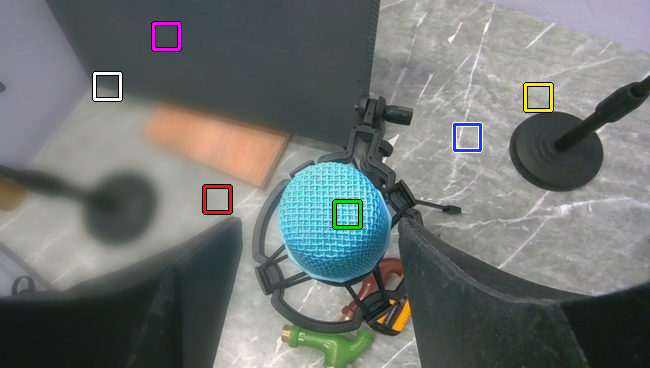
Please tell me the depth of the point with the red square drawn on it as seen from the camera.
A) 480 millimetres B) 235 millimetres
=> A
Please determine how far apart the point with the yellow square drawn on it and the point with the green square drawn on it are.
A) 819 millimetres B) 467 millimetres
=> B
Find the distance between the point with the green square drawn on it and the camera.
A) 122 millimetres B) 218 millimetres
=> A
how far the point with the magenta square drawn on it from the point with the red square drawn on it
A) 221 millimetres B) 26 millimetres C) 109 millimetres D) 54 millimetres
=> A
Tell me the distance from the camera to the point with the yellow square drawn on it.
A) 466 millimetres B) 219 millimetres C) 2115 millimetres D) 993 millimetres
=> A
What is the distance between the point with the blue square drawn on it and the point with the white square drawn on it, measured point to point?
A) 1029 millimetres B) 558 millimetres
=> B
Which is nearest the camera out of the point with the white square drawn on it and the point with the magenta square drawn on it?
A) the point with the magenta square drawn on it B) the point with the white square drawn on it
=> A
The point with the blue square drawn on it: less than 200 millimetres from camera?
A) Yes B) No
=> B
